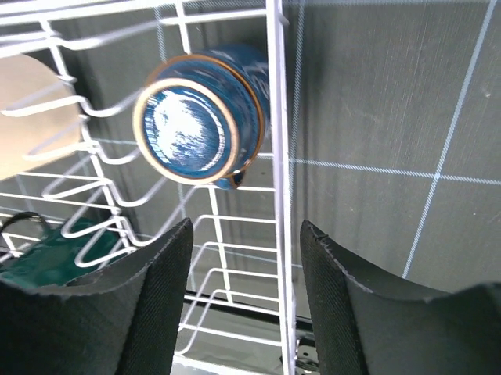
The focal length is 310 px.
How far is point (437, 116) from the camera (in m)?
0.197
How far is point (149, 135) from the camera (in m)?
0.140
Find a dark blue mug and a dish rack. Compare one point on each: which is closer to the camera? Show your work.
Dark blue mug: at (200, 121), depth ≈ 12.9 cm
Dish rack: at (23, 12), depth ≈ 24.9 cm
Compare the depths: 12.9 < 24.9
Answer: dark blue mug
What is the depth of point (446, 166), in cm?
21.0
